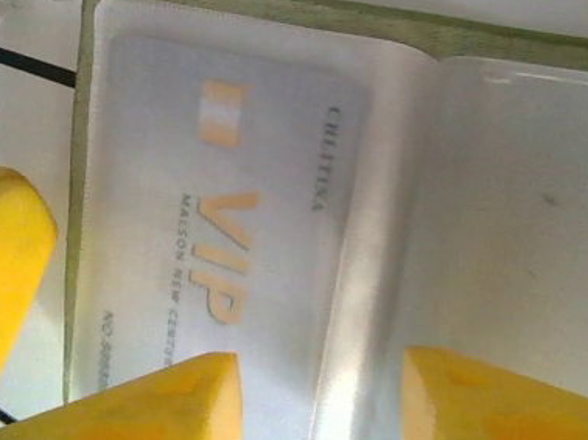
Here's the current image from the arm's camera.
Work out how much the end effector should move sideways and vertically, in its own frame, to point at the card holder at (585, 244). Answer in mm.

38 mm to the right, 22 mm up

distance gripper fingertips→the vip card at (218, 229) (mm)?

Approximately 35 mm

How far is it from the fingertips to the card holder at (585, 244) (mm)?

Approximately 44 mm

